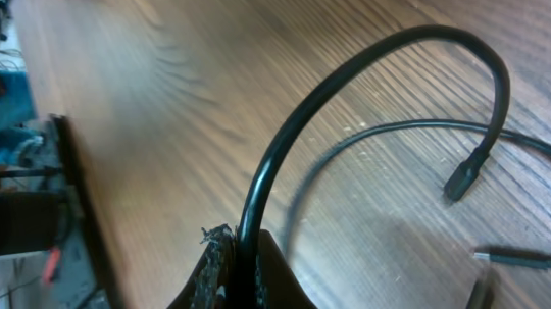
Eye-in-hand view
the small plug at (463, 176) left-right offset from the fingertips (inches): right: 5
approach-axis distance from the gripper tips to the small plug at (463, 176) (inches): 3
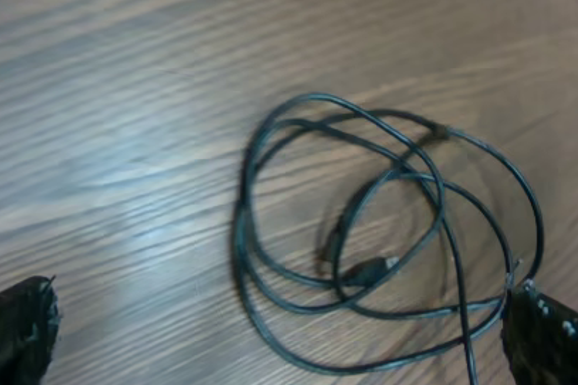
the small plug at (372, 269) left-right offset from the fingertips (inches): right: 2
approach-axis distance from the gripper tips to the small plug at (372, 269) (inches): 7
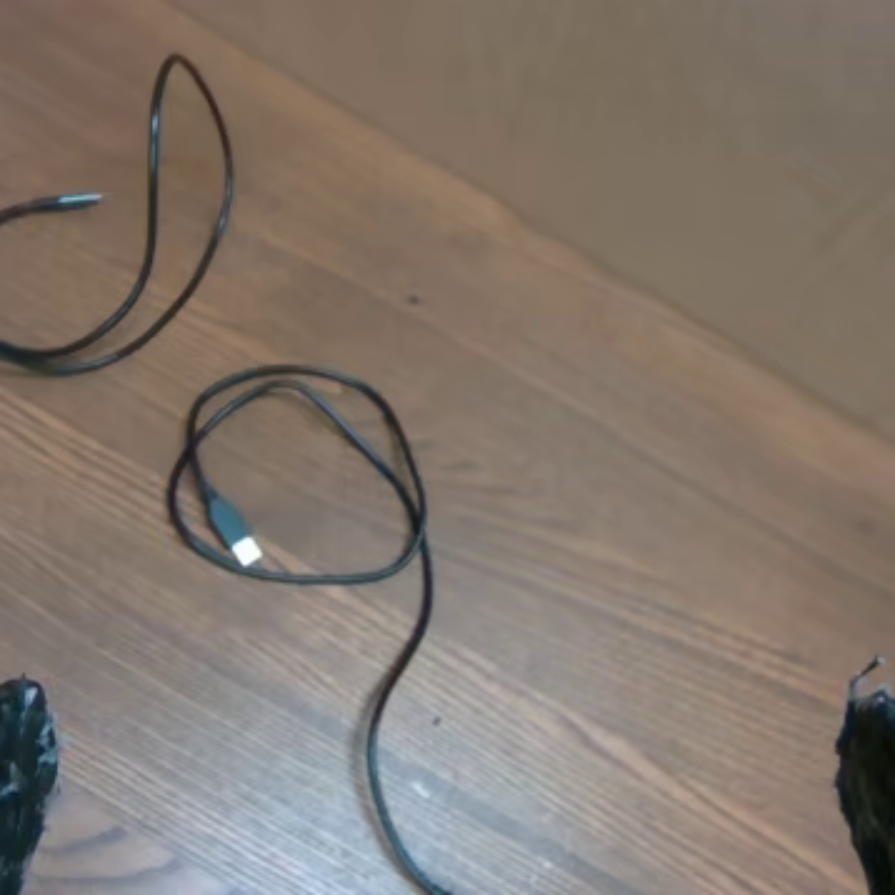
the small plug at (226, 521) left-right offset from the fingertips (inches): left: 5
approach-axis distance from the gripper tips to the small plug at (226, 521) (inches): 13
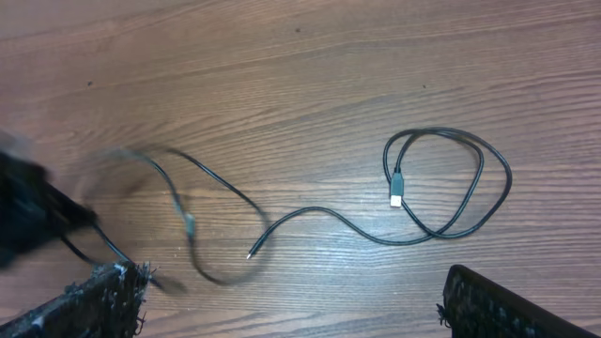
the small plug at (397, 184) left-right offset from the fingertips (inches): right: 5
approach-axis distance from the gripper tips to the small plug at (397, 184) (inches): 10
